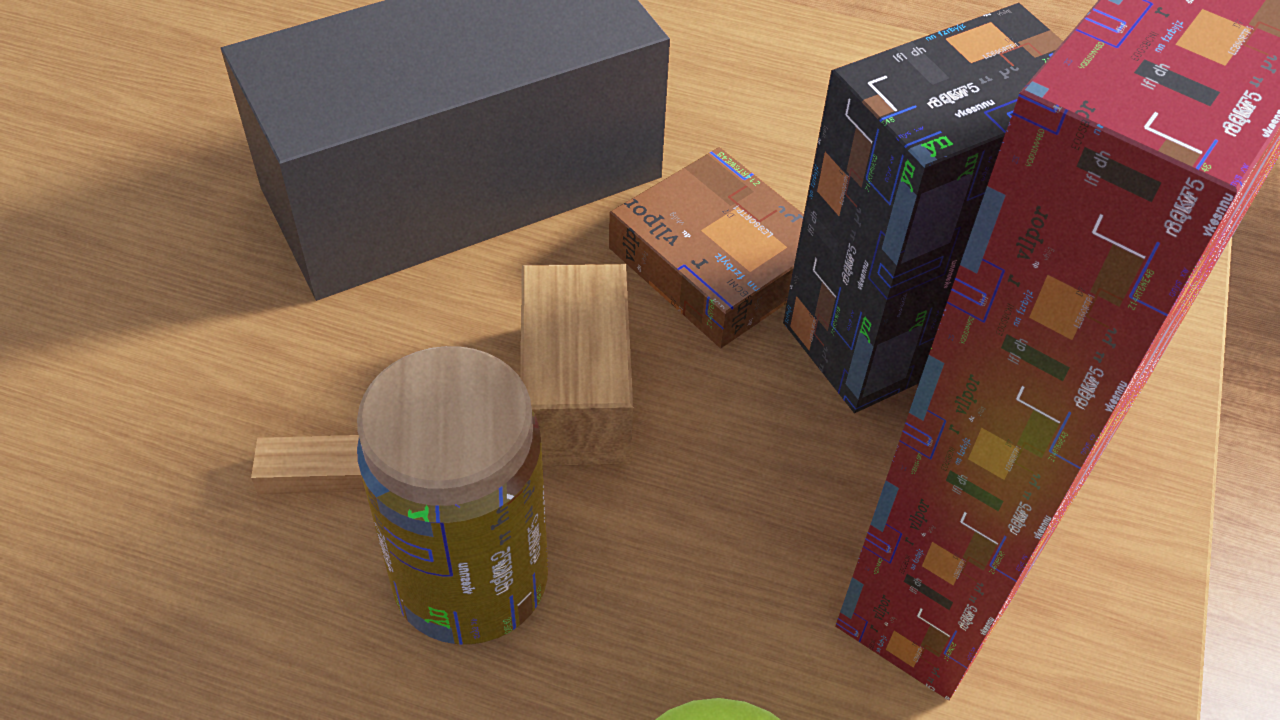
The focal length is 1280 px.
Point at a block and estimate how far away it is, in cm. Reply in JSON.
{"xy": [307, 465], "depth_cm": 55.6}
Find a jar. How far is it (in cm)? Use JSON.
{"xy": [456, 492], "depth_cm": 42.9}
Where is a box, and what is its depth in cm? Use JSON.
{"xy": [445, 124], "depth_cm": 58.5}
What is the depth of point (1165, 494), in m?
0.577
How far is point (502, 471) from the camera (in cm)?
43.4
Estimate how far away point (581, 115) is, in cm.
62.4
